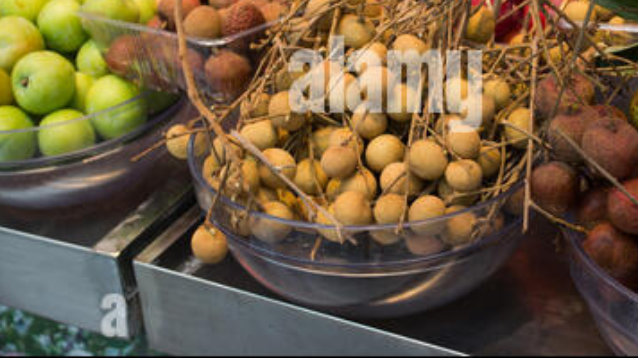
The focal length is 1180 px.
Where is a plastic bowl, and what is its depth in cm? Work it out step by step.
Position in the image: (364, 256)
Edge pixels: (228, 242), (497, 267)
Apparent size = sqrt((497 - 228)^2 + (267 - 242)^2) = 270 px
Actual size ≈ 16.2 cm
Distance = focal length * actual size / apparent size = 1180 * 16.2 / 270 = 70.8 cm
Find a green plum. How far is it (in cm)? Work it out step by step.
Position in the image: (43, 81)
Edge pixels: (13, 95), (74, 67)
Apparent size = sqrt((74 - 13)^2 + (95 - 67)^2) = 67 px
Actual size ≈ 5.0 cm
Distance = focal length * actual size / apparent size = 1180 * 5.0 / 67 = 88.1 cm
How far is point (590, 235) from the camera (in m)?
0.66
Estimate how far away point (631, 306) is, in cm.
64.7
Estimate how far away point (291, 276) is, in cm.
71.2
